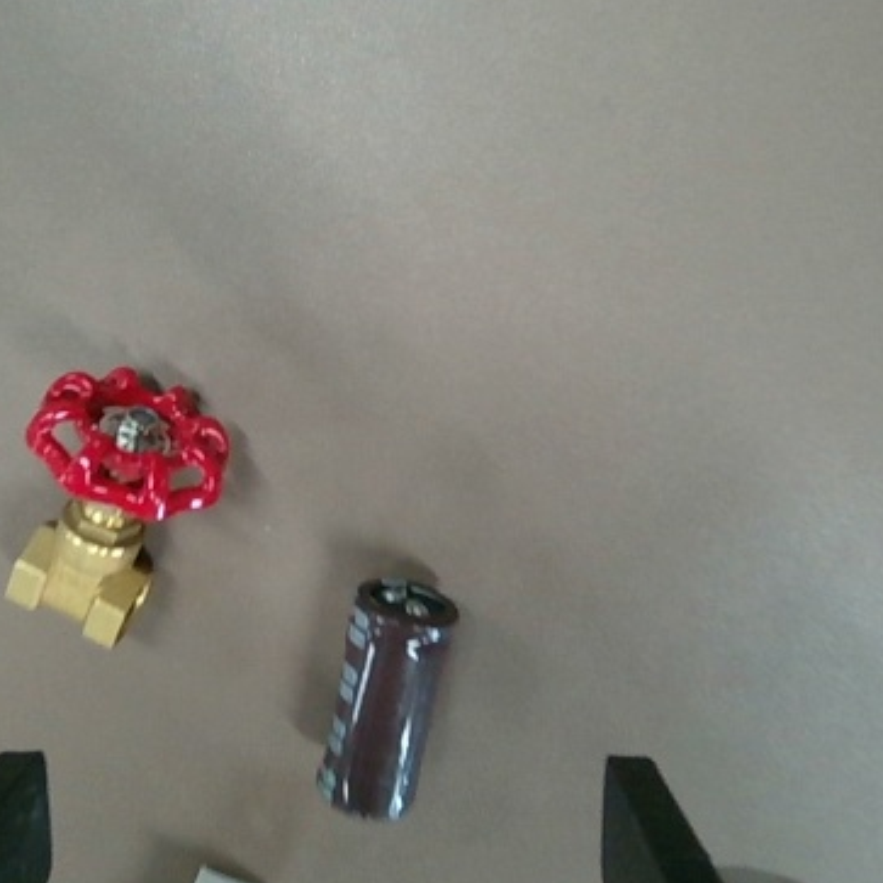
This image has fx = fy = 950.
If the arm must grab whichever item is horizontally nearer the left edge of the image, which does it take, the red-handled brass valve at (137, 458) or the dark brown cylindrical electrolytic capacitor? The red-handled brass valve.
If you trim the photo inward from its left edge, which gets cut off first, the red-handled brass valve or the dark brown cylindrical electrolytic capacitor? The red-handled brass valve.
If you crop this photo a little at a time from the bottom edge, which of the red-handled brass valve or the dark brown cylindrical electrolytic capacitor gets cut off first? The dark brown cylindrical electrolytic capacitor.
